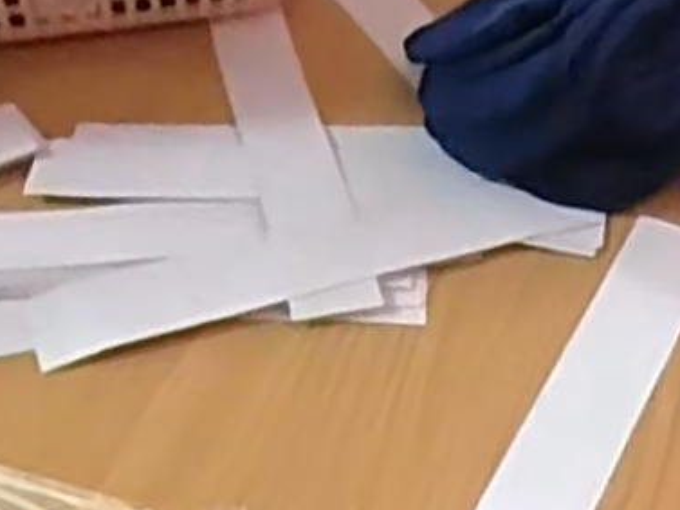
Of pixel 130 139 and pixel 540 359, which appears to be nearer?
pixel 540 359

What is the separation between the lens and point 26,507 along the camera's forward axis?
436mm

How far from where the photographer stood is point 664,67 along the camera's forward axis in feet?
1.743

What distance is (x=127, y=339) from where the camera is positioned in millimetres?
489

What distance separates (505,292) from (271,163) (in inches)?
4.60

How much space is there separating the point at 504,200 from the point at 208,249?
0.119 meters

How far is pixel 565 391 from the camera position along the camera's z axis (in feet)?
1.534

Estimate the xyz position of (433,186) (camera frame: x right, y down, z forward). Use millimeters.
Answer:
(38, -28, 540)

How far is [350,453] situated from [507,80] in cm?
16.7

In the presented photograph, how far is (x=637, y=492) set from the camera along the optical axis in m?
0.439

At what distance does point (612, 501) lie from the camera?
436mm

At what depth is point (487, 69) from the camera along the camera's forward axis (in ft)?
1.748

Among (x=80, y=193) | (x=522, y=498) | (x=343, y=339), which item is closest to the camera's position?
(x=522, y=498)

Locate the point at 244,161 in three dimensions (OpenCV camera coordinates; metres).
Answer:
(-0.039, -0.038, 0.556)

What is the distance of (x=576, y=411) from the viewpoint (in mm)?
460

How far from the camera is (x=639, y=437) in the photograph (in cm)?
45.5

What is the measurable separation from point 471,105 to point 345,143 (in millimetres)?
57

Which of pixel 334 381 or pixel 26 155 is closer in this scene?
pixel 334 381

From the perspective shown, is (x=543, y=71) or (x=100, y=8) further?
(x=100, y=8)

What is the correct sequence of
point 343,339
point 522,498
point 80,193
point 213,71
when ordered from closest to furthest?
point 522,498
point 343,339
point 80,193
point 213,71

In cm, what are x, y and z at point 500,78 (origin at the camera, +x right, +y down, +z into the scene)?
(6.4, -7.0, 53.0)

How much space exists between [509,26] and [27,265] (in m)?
0.209

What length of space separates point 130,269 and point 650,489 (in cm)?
21.0
